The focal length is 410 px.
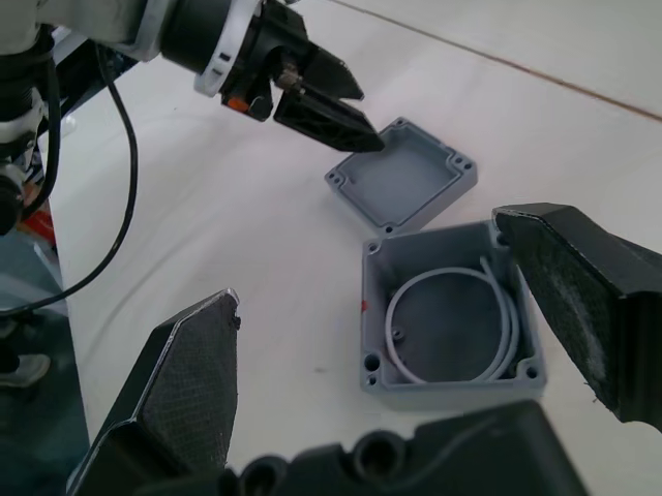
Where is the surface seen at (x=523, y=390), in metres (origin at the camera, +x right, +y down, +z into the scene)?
(0.074, 0.056, 0.157)

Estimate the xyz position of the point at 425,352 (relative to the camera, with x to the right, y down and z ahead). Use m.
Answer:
(0.044, 0.051, 0.195)

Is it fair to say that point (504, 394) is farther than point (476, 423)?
Yes

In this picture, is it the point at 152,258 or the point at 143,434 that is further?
the point at 152,258

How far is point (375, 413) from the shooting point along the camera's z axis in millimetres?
191

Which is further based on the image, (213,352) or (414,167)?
(414,167)

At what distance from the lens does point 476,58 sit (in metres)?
0.353

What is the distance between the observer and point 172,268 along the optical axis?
0.935ft

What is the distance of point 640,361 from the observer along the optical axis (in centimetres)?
6.2

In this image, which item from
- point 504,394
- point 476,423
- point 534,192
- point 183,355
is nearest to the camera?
point 476,423

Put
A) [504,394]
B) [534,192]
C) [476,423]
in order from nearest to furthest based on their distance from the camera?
[476,423], [504,394], [534,192]

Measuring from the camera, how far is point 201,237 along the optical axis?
29.2 centimetres

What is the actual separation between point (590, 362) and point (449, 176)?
0.206 metres

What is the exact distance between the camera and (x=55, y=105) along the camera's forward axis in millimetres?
235

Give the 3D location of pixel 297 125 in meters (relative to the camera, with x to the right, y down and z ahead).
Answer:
(-0.021, -0.070, 0.238)

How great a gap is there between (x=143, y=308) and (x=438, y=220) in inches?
7.98

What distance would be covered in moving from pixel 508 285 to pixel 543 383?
4.8 centimetres

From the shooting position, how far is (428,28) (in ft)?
1.316

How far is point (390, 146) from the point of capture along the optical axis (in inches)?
11.32

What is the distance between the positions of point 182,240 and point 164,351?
23.6 centimetres

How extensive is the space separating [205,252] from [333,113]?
13.0cm

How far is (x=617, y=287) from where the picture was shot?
0.060 metres

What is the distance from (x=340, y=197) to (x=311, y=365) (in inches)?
4.41
